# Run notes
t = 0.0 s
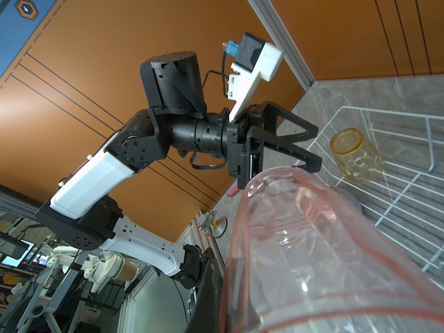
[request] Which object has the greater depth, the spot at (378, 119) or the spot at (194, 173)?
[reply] spot at (194, 173)
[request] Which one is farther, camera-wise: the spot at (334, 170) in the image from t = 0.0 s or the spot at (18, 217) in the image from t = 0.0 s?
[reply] spot at (18, 217) in the image from t = 0.0 s
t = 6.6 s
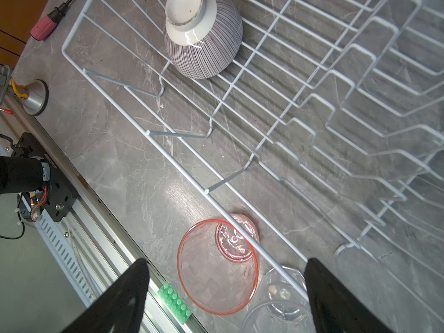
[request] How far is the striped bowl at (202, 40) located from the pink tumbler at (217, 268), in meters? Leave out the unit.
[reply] 0.286
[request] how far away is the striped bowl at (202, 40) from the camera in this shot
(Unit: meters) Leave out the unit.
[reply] 0.221
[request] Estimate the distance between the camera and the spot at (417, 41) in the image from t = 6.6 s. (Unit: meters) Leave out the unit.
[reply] 0.206
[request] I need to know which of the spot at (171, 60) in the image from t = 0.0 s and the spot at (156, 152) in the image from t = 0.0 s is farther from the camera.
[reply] spot at (156, 152) in the image from t = 0.0 s
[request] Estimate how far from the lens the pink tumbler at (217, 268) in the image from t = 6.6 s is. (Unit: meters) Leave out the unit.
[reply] 0.277
